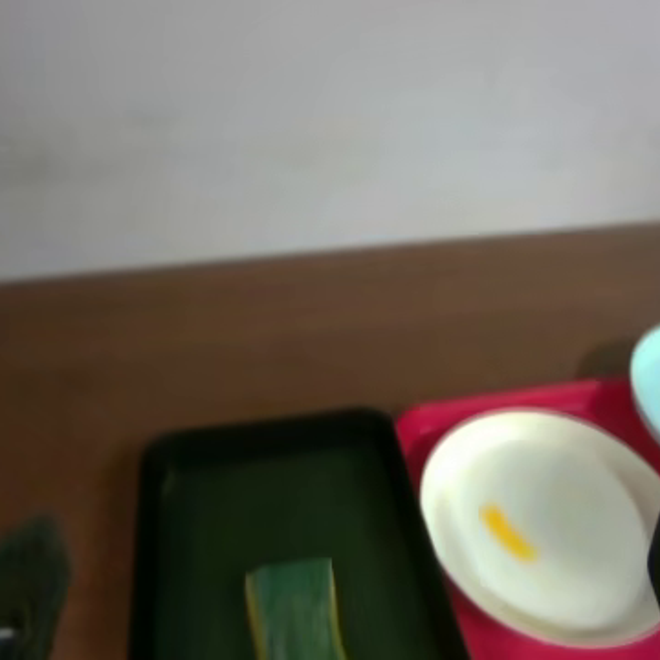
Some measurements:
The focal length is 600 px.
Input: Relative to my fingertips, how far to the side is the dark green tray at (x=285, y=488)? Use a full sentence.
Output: The arm's lateral step to align the jaws with the dark green tray at (x=285, y=488) is 5.9 centimetres to the left.
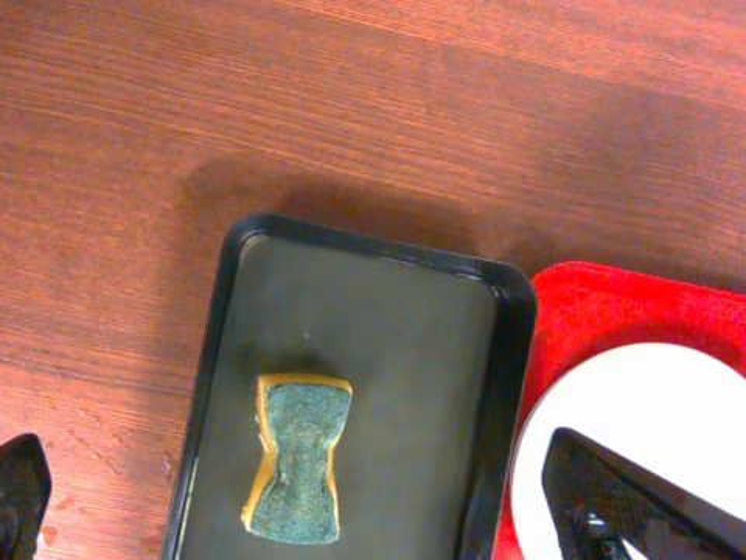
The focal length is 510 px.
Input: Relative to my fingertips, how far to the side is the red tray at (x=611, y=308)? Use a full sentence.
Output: The arm's lateral step to align the jaws with the red tray at (x=611, y=308) is 21.3 centimetres to the right.
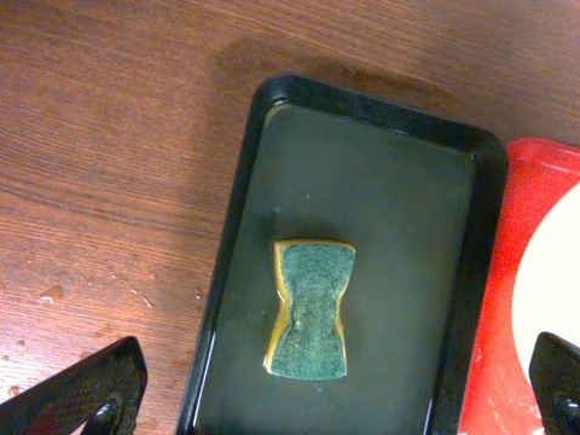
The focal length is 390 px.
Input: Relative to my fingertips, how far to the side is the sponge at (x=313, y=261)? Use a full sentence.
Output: The arm's lateral step to align the jaws with the sponge at (x=313, y=261) is 1.8 centimetres to the left.
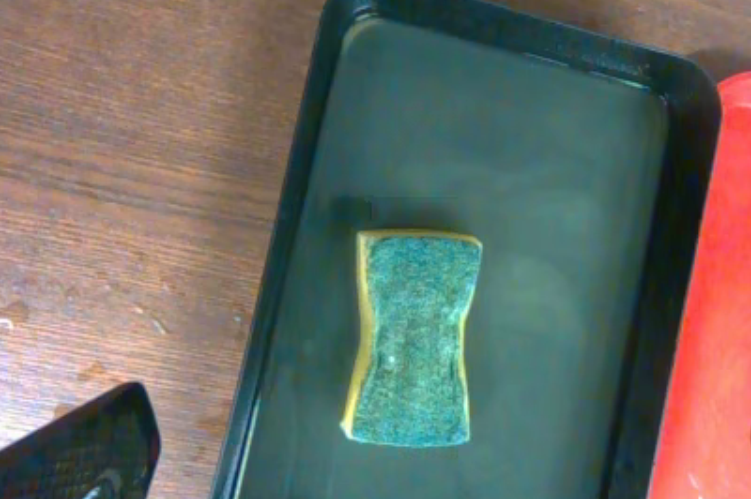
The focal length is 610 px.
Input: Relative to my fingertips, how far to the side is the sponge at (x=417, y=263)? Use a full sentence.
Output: The arm's lateral step to align the jaws with the sponge at (x=417, y=263) is 1.8 centimetres to the left.
